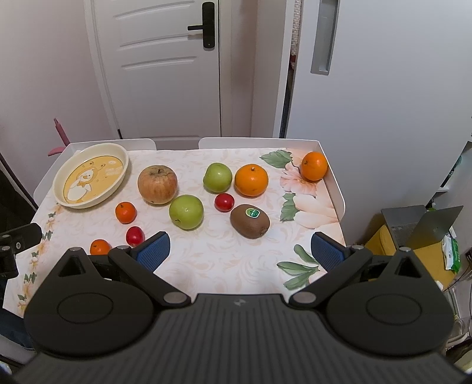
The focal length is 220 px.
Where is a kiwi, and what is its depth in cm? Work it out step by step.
Position in the image: (250, 220)
Edge pixels: (232, 209), (266, 232)
Span in pixels = √((266 − 232)² + (232 − 209)²) = 41 px
Real span ≈ 6.4 cm
Depth = focal length × real span ÷ span in pixels = 220 × 6.4 ÷ 41 = 34.3 cm
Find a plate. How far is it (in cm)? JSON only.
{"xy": [91, 175], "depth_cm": 42.5}
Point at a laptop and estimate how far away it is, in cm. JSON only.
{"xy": [422, 224], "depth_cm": 53.4}
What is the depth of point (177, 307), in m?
0.05
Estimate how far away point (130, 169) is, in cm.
45.0
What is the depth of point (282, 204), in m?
0.39
